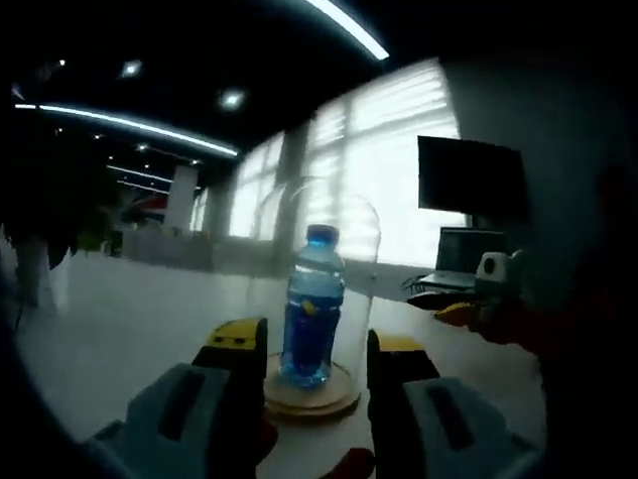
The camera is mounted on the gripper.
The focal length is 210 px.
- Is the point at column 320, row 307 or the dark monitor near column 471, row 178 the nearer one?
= point at column 320, row 307
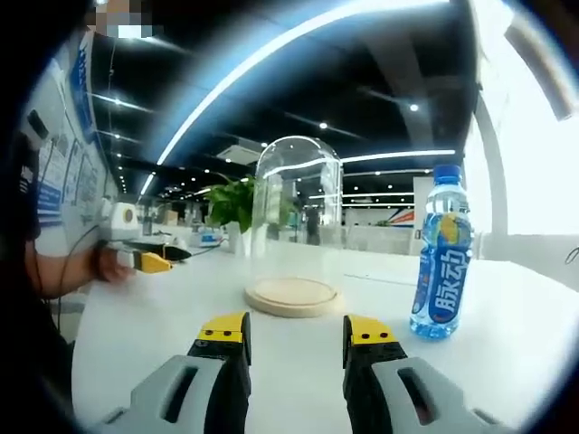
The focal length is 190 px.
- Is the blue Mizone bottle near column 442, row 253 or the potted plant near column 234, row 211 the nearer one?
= blue Mizone bottle
